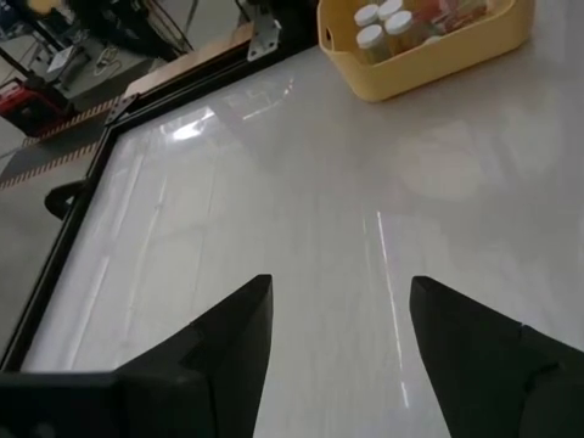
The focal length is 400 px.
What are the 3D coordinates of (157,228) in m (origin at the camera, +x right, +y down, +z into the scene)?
(-0.165, 0.011, 0.490)

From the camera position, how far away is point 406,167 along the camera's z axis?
35.8 centimetres

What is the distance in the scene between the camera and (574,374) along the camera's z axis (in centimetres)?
5.5

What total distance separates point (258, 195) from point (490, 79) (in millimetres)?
259

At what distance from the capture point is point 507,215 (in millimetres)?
287

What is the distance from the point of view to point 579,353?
62mm

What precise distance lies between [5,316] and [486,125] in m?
2.550

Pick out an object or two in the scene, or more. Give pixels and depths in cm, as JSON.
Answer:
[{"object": "yellow-orange tray", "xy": [449, 61], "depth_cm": 37.1}]

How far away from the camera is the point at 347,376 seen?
11.01 inches

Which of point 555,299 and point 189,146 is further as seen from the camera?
point 189,146

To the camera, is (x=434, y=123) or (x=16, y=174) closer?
(x=434, y=123)

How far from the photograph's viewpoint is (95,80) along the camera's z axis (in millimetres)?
3622

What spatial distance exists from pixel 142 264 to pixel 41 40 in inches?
186.79

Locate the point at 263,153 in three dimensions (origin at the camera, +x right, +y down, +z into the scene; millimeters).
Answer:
(-33, -77, 471)

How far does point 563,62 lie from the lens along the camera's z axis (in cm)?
33.9

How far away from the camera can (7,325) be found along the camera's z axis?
2.085 meters

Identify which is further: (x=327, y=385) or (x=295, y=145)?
(x=295, y=145)

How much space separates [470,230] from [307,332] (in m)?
0.150
